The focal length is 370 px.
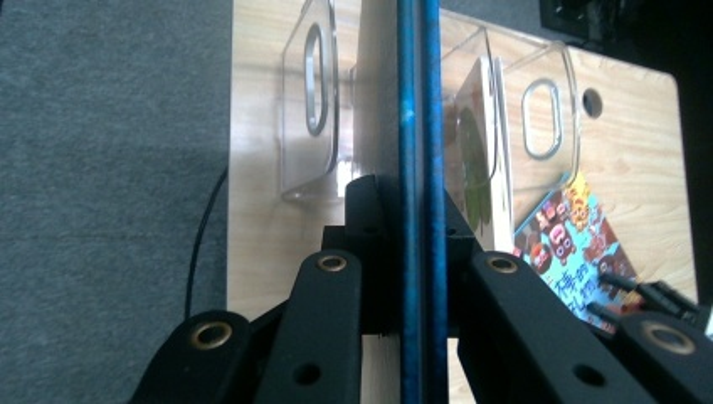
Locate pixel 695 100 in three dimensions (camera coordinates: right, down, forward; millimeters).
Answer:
(1136, -341, 1216)

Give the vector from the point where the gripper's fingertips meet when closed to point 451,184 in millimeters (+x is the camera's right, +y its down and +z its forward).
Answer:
(87, -20, 261)

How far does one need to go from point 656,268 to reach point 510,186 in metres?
0.49

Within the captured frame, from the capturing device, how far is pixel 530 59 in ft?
1.20

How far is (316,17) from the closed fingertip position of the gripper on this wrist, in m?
0.20

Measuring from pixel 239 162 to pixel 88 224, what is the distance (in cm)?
70.0

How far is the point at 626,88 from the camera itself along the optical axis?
62.3 cm

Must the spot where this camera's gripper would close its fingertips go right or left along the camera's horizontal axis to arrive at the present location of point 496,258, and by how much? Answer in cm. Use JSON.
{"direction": "right", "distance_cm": 2.0}

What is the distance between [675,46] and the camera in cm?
130.3

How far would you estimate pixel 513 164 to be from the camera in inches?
15.42

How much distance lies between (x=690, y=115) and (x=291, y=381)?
166.6cm

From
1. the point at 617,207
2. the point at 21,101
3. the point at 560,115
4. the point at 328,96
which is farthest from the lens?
the point at 21,101

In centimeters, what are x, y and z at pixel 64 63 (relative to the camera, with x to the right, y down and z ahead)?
(-67.9, -32.4, 84.3)

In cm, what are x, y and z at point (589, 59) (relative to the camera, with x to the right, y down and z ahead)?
(37.9, -23.1, 58.9)

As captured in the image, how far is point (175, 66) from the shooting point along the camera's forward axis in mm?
937

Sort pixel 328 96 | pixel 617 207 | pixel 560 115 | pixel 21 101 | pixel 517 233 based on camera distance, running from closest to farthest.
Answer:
pixel 328 96, pixel 560 115, pixel 517 233, pixel 617 207, pixel 21 101

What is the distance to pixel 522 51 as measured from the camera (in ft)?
1.18

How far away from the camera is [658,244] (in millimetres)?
621

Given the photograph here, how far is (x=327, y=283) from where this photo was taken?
7.0 cm

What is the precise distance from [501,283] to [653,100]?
31.51 inches

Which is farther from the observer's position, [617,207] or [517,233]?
[617,207]

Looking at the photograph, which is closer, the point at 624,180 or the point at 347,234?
the point at 347,234

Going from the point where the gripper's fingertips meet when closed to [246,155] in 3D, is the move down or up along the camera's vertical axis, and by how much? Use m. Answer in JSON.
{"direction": "up", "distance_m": 0.047}

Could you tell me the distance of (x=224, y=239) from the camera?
94.2 cm

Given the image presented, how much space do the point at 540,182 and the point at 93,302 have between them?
0.94m

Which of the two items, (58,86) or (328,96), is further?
(58,86)

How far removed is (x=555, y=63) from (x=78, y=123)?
0.97m
